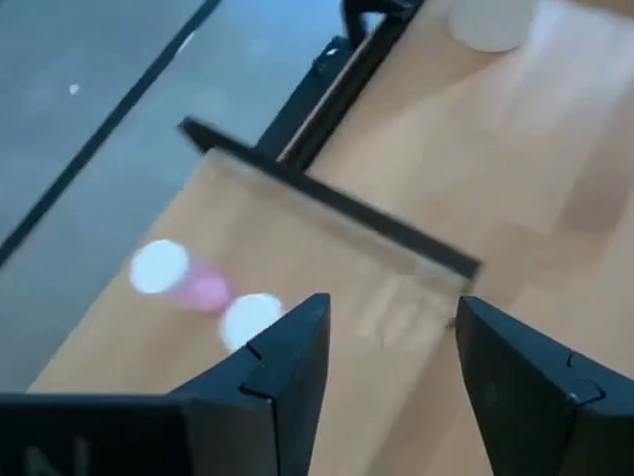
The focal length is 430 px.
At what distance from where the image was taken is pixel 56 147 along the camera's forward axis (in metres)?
1.831

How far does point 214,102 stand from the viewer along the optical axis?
170.3 cm

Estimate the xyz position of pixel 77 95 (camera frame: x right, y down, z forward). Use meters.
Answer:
(-1.022, -0.609, 1.927)

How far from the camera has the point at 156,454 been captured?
38mm

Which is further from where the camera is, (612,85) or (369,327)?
(612,85)

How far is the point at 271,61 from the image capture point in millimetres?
1716

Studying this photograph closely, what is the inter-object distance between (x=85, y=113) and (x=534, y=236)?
1.960 metres

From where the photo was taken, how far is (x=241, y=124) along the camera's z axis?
1628 mm

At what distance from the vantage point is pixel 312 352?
0.263 ft

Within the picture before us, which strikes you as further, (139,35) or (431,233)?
(139,35)

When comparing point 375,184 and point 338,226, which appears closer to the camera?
point 338,226

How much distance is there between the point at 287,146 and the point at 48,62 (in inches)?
82.97

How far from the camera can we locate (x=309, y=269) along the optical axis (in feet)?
0.848

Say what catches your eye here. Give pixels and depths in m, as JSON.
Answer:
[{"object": "pink bottle", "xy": [204, 287], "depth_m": 0.236}]

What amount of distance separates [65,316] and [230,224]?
145.7cm

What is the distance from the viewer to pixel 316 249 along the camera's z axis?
0.262 meters

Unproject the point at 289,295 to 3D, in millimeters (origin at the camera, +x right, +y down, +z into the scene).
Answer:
(-15, 34, 256)

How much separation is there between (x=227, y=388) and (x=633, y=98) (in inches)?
19.56
